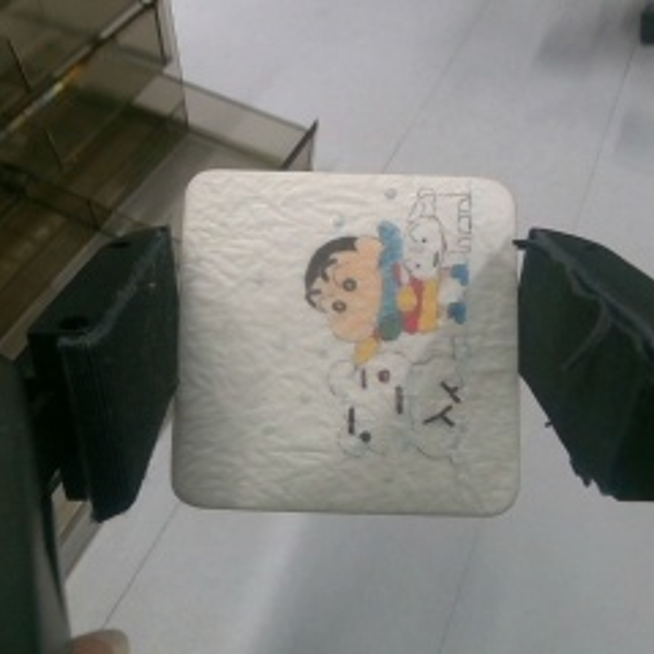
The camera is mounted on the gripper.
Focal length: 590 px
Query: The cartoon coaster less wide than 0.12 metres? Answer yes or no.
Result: Yes
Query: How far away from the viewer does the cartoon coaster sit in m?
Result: Approximately 0.090 metres
